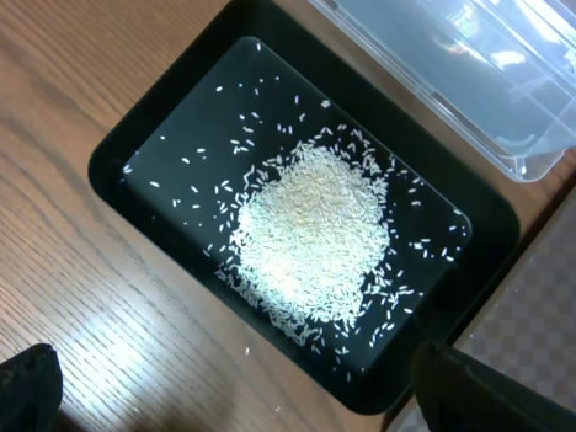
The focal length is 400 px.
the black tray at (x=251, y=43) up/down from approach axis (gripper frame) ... 6 centimeters up
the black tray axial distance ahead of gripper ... 28 centimeters
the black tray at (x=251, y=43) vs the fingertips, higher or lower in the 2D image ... higher
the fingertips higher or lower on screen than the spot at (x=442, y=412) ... higher
